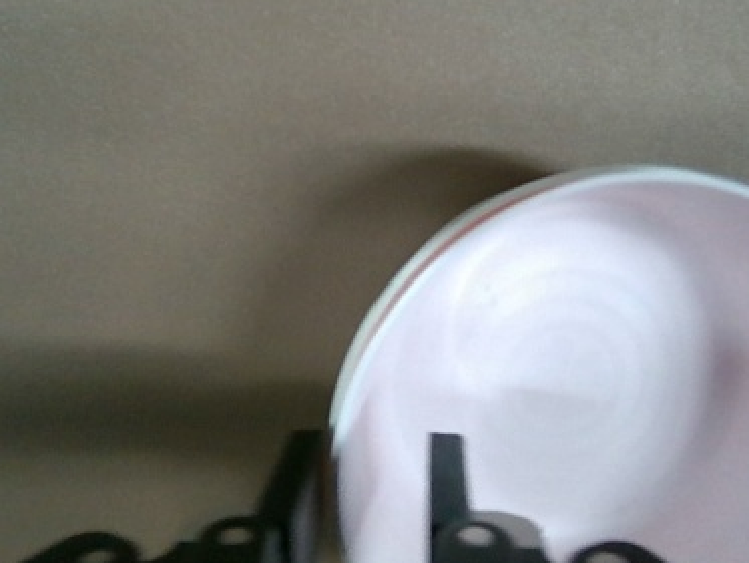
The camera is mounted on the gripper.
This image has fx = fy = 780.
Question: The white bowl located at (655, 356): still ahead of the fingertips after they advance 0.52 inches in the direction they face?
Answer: Yes

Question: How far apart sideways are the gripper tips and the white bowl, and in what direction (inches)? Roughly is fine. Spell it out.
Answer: Right three inches

